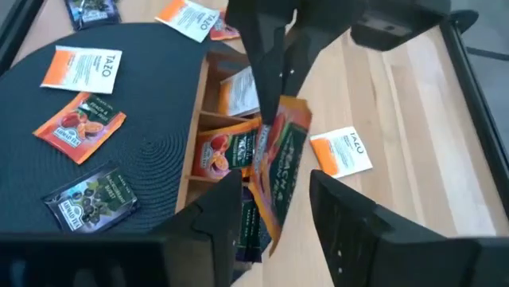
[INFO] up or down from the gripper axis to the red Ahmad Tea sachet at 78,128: Down
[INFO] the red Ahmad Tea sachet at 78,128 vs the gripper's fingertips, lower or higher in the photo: Higher
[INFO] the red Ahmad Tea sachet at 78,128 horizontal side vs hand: Left
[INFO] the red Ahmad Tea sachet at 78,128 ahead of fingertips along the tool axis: 192 millimeters
